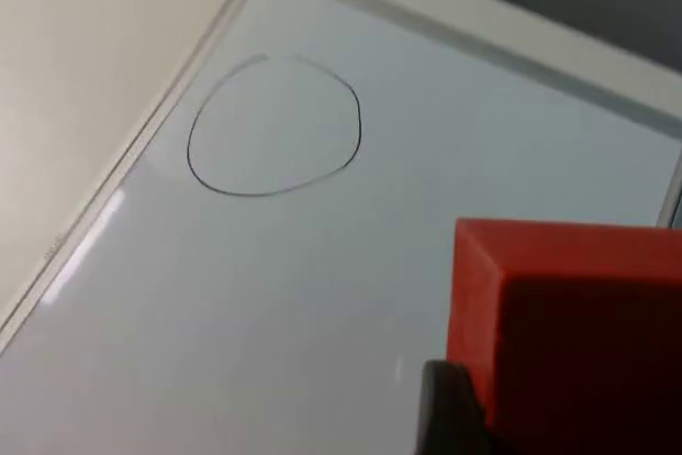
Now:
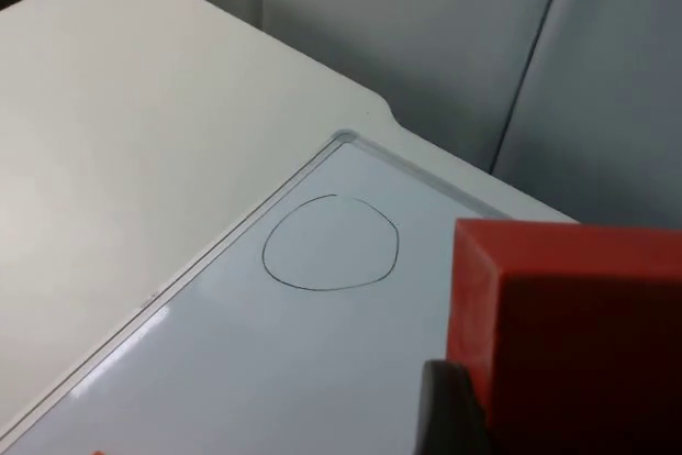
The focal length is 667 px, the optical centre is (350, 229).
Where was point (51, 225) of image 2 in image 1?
out of view
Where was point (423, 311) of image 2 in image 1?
[404, 198]
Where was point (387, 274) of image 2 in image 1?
[352, 157]
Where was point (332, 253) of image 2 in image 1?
[279, 141]
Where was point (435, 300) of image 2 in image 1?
[417, 181]
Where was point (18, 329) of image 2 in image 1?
out of view
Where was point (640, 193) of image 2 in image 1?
out of view
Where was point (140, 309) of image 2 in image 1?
[47, 256]
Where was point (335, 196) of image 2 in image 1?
[271, 62]
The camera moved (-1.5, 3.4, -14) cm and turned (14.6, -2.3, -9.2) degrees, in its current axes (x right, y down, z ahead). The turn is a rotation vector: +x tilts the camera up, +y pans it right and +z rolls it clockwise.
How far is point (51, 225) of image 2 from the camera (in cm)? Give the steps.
In image 1: out of view, so can't triangulate
Depth by eye ≈ 66.7 cm
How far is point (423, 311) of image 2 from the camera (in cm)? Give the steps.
In image 1: (404, 198)
Lens distortion: small
Corrected for the turn = (404, 198) rotated by (-14.6, 2.3, 9.2) degrees = (423, 381)
Parallax in y = 381 - 311 = 70 px
Pixels from centre = 381 - 229 = 152 px
Depth = (focal length * move down - pixels from centre * move ahead) / parallax = (667 * 3.4 - 152 * (-14)) / 70 = (2267.8 - (-2128)) / 70 = 4395.8 / 70 = 62.8 cm
